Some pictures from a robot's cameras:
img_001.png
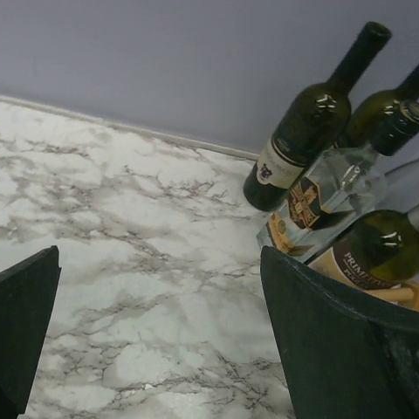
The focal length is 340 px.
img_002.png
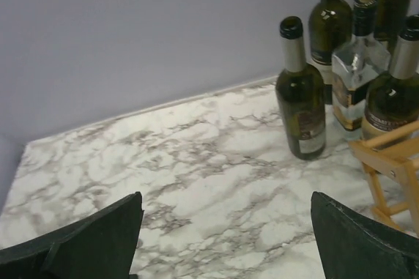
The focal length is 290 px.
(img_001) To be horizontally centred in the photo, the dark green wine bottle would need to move left.
